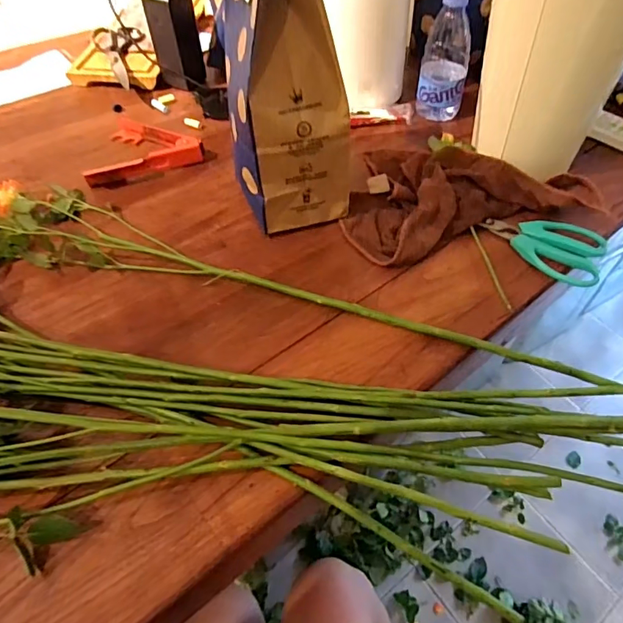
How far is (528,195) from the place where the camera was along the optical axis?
20.47 inches

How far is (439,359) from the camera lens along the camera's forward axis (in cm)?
41.9

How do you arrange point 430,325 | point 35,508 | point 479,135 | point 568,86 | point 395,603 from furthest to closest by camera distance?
1. point 395,603
2. point 479,135
3. point 568,86
4. point 430,325
5. point 35,508

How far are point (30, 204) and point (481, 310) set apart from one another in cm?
49.1

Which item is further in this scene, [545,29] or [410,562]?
[410,562]

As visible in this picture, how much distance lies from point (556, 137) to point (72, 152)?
1.981ft

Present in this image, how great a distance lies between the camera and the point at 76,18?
1262mm

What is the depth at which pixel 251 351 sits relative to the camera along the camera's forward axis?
436mm

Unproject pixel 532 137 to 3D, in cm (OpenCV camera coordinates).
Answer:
(26.0, -20.5, 53.4)

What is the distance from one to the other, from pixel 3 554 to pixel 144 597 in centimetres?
10.3

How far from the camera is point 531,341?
4.023 ft

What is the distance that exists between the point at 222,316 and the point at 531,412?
0.935 ft

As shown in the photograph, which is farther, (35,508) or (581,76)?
(581,76)

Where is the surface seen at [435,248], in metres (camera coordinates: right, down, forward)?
(0.135, -0.069, 0.503)

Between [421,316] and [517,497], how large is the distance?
0.810 m

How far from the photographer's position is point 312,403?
37.4 centimetres

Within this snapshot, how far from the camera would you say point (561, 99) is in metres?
0.493

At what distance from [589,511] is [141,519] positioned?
104.9 cm

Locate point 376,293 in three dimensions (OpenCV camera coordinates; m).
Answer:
(0.066, -0.018, 0.469)

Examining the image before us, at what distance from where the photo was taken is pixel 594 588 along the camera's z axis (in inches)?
37.56

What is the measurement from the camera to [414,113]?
26.53 inches

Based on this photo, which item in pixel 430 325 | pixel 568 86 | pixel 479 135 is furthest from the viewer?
pixel 479 135

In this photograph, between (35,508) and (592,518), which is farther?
(592,518)
